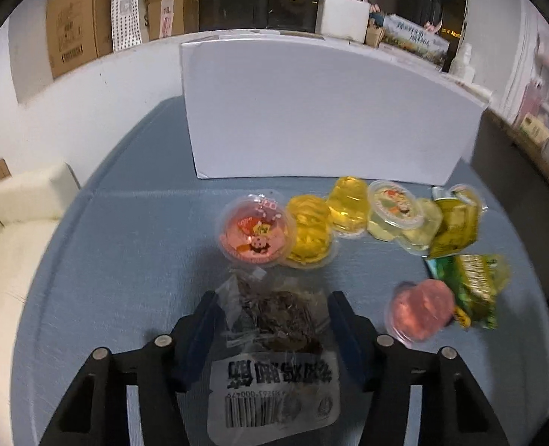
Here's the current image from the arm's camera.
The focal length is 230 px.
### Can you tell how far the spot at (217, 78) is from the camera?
Around 13.1 cm.

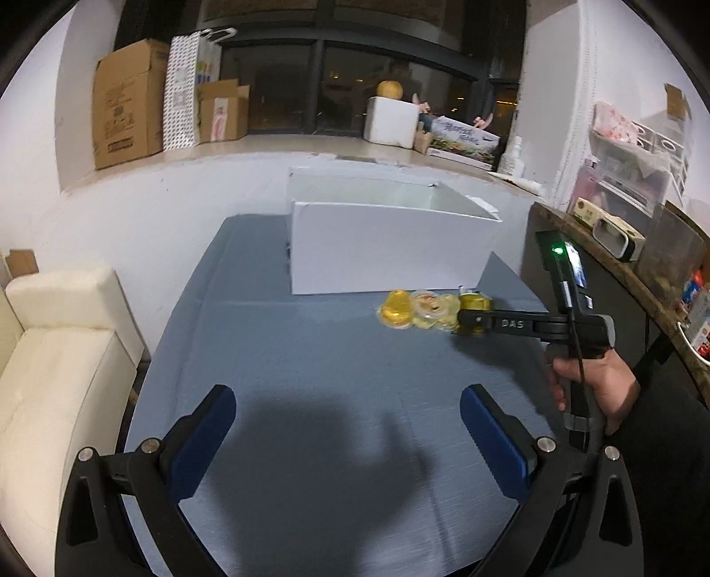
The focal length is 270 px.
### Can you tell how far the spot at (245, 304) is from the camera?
Around 30.9 cm.

